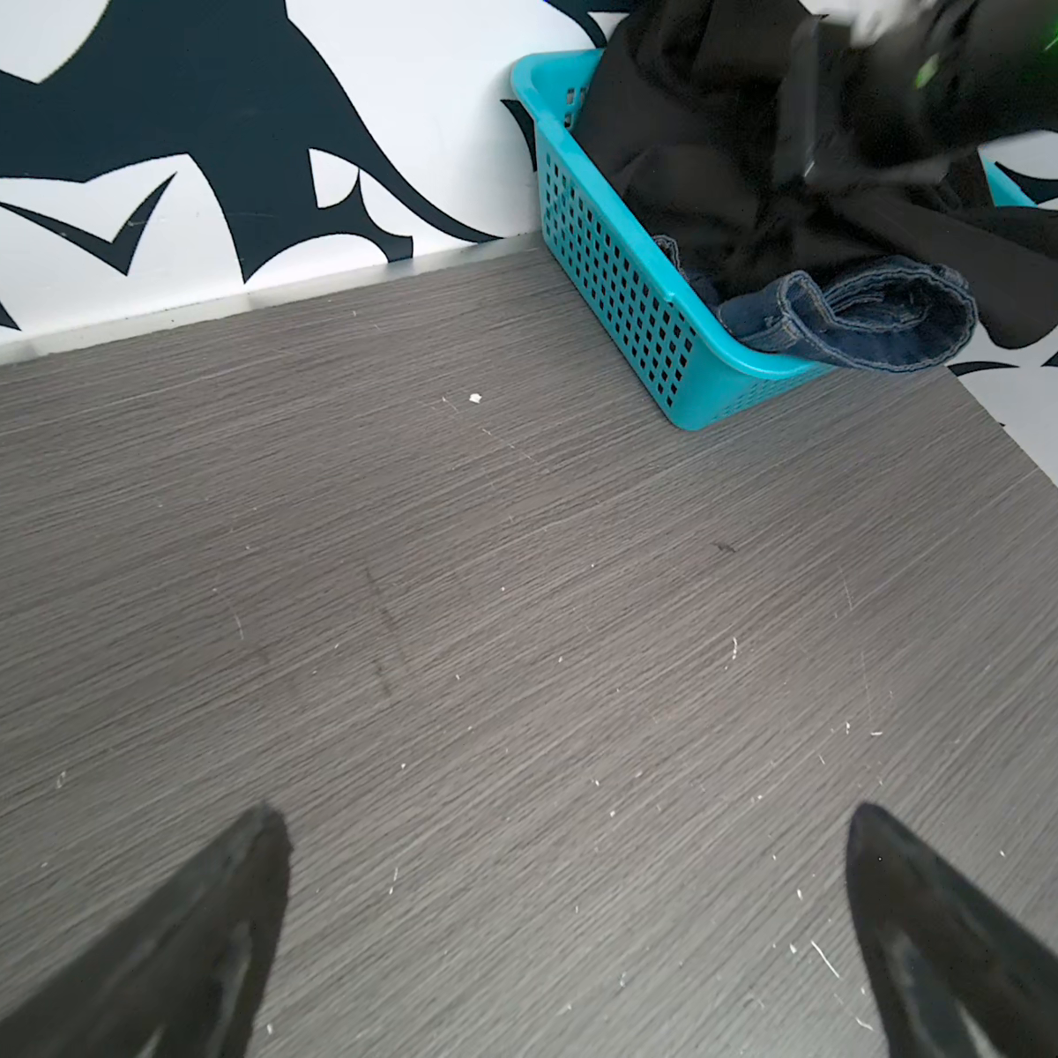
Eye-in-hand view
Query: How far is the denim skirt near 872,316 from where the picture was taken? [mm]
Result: The denim skirt near 872,316 appears at a camera distance of 302 millimetres.
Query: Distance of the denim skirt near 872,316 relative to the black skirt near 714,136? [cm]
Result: The distance of the black skirt near 714,136 from the denim skirt near 872,316 is about 15.8 centimetres.
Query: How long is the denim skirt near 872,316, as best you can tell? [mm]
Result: The span of the denim skirt near 872,316 along its longest direction is 129 millimetres.
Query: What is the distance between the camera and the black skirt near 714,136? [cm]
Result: The camera sees the black skirt near 714,136 at a depth of 37.3 centimetres.
